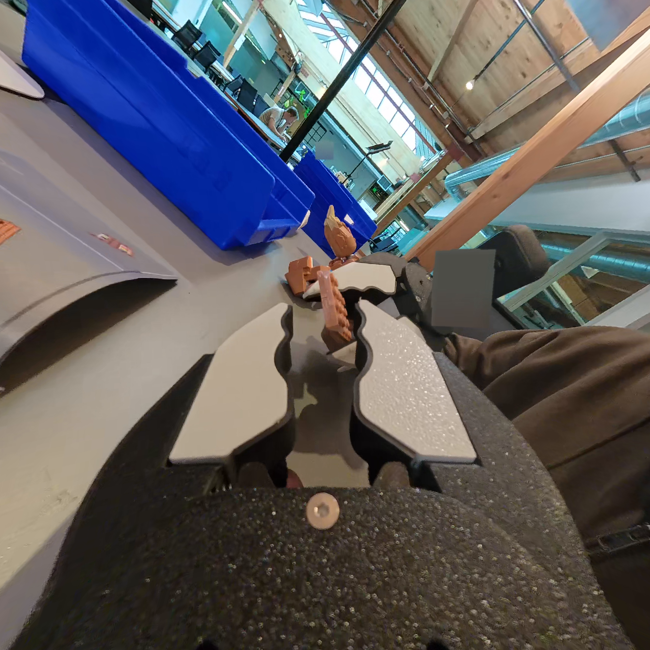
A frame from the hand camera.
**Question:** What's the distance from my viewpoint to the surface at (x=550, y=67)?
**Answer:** 120.2 inches

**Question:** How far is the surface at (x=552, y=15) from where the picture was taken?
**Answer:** 105.5 inches

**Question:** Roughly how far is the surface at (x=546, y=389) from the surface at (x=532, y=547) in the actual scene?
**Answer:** 13.7 inches

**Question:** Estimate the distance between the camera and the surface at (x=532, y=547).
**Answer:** 1.9 inches

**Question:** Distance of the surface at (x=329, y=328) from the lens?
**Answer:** 5.6 inches

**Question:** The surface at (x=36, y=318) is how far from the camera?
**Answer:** 3.6 inches

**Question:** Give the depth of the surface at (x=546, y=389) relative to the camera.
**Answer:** 12.4 inches

